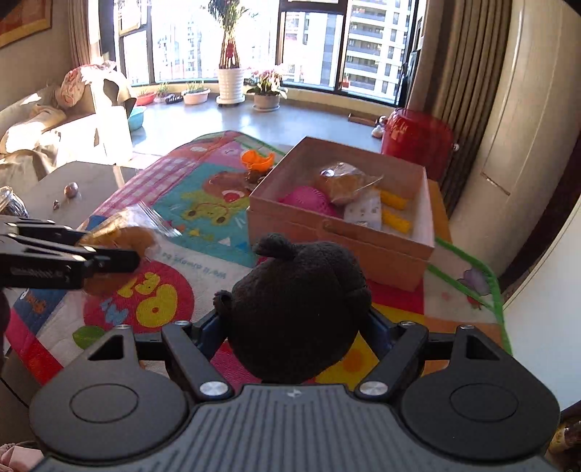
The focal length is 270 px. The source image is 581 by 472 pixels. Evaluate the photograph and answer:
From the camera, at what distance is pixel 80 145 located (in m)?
1.10

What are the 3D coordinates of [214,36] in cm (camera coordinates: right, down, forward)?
(-92.0, -239.6, 232.8)

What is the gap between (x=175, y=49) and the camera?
260.1 centimetres

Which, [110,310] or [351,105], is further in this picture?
[351,105]

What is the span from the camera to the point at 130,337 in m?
0.07

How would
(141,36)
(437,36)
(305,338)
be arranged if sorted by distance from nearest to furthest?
(305,338) → (437,36) → (141,36)

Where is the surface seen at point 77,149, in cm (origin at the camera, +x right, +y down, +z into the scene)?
(-122.5, -54.3, 109.4)

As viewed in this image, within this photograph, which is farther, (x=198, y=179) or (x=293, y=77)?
(x=293, y=77)

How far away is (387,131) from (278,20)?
238.5 cm

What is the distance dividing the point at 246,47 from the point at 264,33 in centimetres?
25.6

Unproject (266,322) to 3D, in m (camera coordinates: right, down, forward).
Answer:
(-0.011, 0.030, 0.102)

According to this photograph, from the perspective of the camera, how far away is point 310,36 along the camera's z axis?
2.22 meters

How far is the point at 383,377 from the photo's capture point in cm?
6.2

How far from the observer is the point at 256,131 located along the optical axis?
6.794ft

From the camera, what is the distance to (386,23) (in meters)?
1.88

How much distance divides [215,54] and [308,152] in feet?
10.39

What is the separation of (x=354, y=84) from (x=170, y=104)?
7.057ft

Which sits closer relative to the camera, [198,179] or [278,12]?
[198,179]

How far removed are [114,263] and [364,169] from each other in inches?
14.59

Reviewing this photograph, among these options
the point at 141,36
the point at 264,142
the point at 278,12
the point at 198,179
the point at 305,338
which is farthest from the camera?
the point at 141,36

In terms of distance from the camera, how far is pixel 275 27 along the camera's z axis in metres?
2.19

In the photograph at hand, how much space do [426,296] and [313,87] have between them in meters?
2.87

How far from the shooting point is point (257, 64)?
8.094 ft
